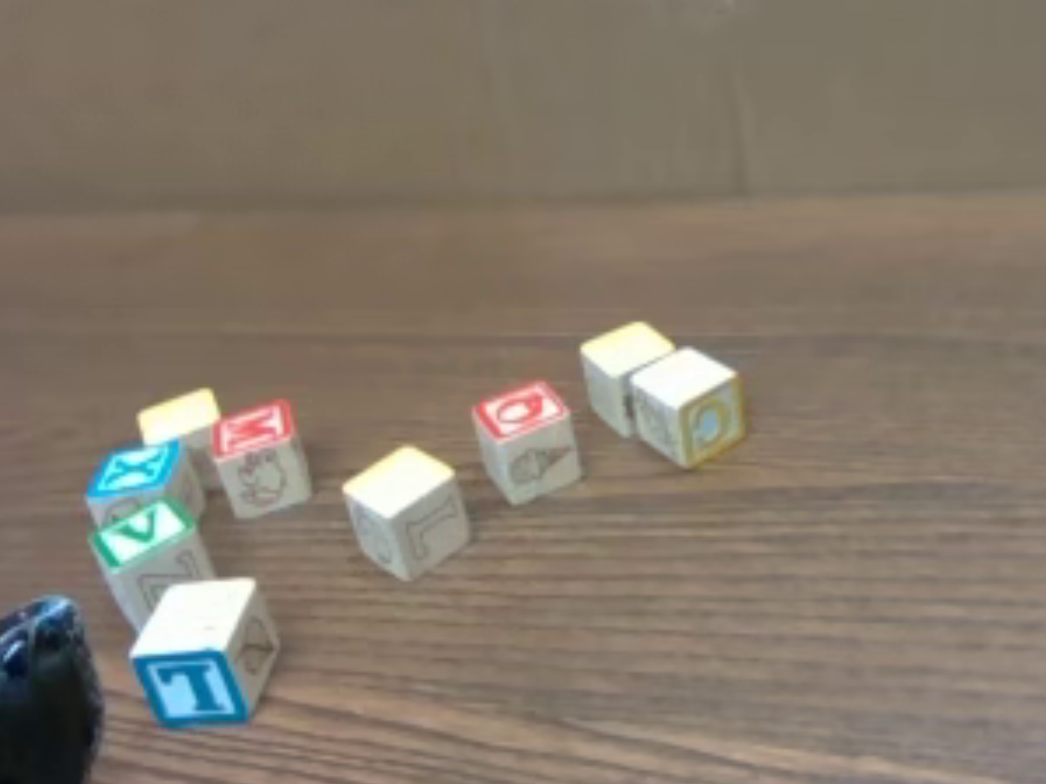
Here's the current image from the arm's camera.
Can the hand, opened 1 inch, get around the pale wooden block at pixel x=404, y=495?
No
